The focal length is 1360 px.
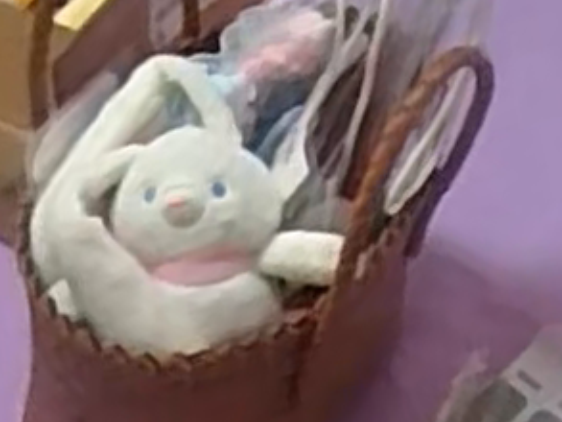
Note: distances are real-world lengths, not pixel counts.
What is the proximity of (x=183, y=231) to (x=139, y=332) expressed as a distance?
51 mm

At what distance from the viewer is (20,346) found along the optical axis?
0.837 meters

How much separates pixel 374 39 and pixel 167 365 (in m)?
0.175

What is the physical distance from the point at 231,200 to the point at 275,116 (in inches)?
5.05

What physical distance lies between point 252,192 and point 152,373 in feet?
0.311

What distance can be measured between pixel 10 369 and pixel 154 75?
0.829 ft

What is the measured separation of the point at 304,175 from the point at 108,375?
0.130 m

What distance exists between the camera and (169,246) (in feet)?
2.063

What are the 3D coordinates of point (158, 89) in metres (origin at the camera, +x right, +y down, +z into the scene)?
(-0.060, -0.060, 0.663)

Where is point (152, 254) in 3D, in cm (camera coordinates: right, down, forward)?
(-6.0, 2.0, 63.1)

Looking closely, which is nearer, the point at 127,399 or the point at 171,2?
the point at 127,399

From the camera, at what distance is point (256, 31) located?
70.9cm

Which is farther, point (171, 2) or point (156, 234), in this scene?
point (171, 2)

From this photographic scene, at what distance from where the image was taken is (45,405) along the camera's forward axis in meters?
0.703

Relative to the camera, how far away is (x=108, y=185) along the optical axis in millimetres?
636

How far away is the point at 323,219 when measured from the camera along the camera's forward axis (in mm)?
643

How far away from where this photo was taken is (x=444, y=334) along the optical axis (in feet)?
2.894

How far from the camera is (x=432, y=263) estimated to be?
887 millimetres

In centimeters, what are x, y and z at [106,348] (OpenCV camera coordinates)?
(-7.9, 6.2, 61.6)

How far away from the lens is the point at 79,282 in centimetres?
61.4
